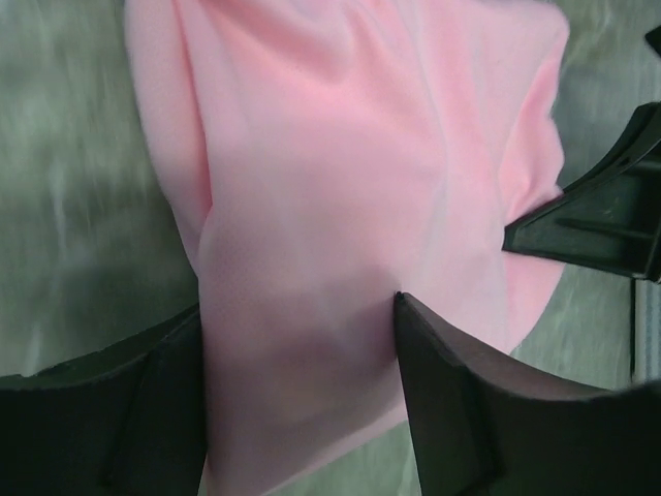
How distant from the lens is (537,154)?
0.243m

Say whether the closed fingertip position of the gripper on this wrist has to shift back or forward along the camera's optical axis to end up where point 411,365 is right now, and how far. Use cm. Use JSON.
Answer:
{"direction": "back", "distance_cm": 3.6}

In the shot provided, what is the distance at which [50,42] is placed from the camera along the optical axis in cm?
11.7

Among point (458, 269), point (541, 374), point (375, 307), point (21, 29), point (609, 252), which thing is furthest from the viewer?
point (609, 252)

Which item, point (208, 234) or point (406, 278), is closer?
point (208, 234)

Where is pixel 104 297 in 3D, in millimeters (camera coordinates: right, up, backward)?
(-72, -15, -128)

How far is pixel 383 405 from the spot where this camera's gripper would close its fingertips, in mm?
51

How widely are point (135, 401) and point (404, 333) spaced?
78 mm

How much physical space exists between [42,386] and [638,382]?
1.901 feet

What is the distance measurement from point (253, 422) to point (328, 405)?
0.029m

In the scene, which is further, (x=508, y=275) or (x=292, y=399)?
(x=508, y=275)

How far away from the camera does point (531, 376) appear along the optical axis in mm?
74

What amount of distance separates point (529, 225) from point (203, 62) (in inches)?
8.07

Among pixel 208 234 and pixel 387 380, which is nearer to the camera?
pixel 208 234

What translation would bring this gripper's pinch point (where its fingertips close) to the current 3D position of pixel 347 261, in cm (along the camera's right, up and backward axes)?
(1.3, 1.4, -0.1)

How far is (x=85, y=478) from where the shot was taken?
0.064m

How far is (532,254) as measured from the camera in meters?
0.249

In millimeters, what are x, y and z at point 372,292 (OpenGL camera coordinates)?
(17, -16, -156)

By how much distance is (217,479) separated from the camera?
0.126 metres

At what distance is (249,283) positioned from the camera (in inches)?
5.00

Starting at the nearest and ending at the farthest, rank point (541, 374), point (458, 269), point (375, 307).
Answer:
point (541, 374), point (375, 307), point (458, 269)

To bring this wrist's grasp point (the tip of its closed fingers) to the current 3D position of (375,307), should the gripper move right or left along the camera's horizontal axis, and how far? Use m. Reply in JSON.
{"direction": "right", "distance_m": 0.024}

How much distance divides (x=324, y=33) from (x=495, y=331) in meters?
0.179

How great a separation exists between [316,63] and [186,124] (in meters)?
0.052

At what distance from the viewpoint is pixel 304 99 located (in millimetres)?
144

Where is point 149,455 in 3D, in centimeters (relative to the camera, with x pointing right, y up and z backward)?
(-3.6, -4.1, -8.0)

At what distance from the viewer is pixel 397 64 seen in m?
0.162
